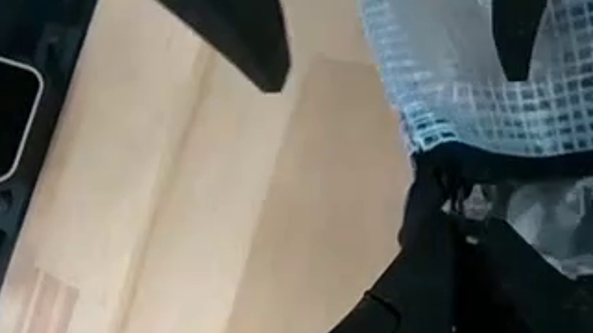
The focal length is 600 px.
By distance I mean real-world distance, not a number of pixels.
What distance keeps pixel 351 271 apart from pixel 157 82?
10.5 cm

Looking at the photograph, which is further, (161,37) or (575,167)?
(161,37)

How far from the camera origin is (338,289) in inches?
6.48

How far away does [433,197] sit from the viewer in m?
0.126

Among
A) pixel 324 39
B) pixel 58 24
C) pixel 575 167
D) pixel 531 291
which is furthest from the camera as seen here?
pixel 58 24

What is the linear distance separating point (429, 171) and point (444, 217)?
0.030 m

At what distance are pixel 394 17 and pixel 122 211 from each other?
0.126 m

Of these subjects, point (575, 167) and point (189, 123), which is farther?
point (189, 123)

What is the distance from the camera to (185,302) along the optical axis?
7.76 inches

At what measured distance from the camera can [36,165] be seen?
0.241 metres

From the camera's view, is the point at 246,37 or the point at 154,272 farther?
the point at 154,272

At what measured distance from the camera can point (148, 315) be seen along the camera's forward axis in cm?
20.5

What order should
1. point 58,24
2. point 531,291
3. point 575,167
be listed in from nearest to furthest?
point 531,291, point 575,167, point 58,24

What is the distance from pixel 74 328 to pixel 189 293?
0.052 m

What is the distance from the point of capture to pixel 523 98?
122 millimetres

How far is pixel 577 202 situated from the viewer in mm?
117

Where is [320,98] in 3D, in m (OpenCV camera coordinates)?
(0.008, -0.020, 0.180)

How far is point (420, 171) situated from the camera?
0.131 metres

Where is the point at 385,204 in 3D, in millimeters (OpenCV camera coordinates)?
(24, 10, 161)

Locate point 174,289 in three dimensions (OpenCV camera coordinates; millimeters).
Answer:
(-37, 38, 201)

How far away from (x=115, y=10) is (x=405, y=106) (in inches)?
5.98

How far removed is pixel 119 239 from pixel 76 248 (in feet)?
0.068

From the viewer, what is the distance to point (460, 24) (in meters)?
0.129
